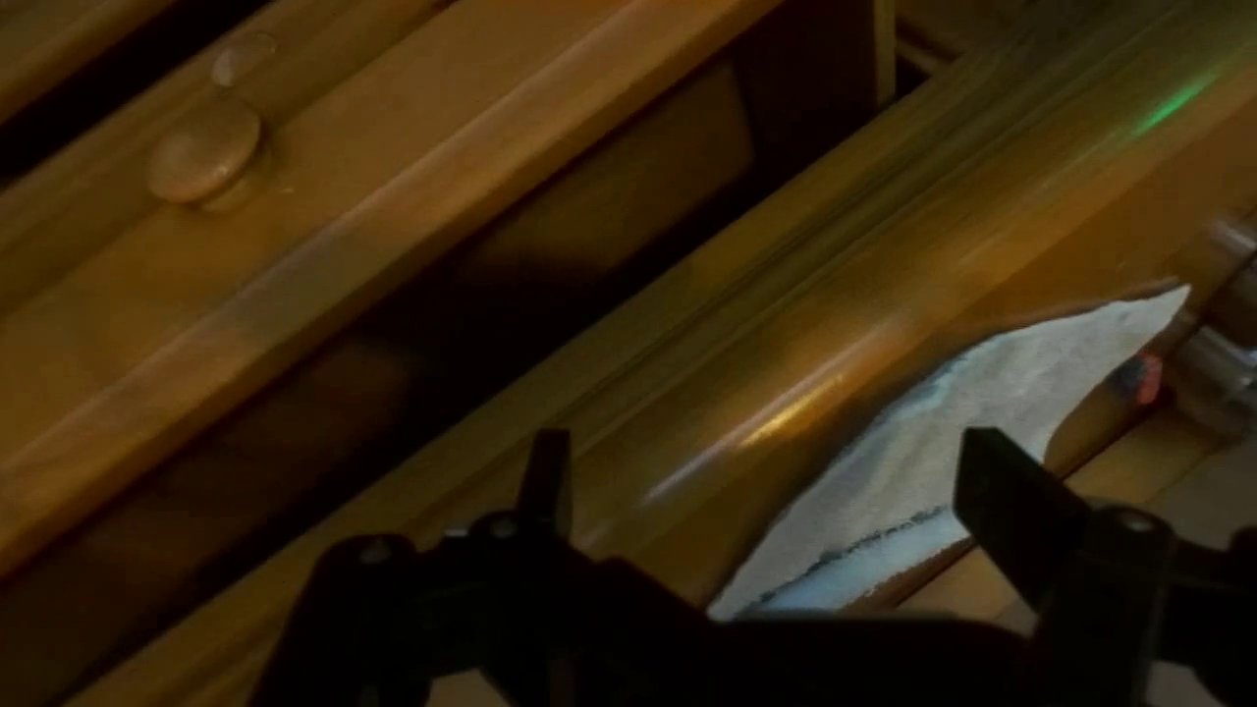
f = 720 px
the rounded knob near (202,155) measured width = 4 cm
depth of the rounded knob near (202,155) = 24 cm
